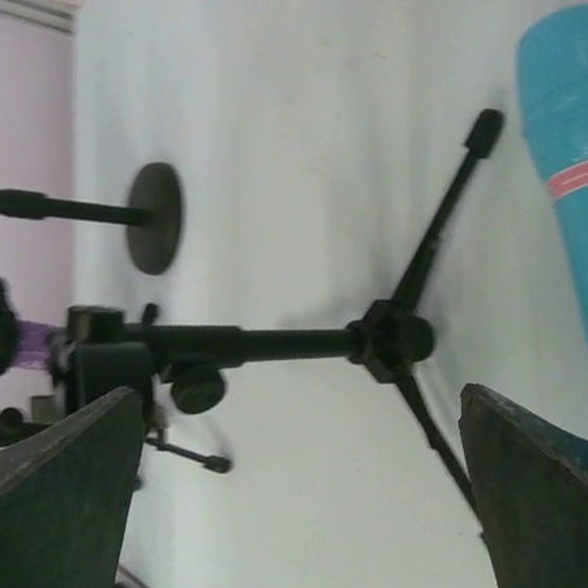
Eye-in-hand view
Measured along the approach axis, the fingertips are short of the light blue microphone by 116 mm.
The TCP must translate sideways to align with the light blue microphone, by 103 mm right.
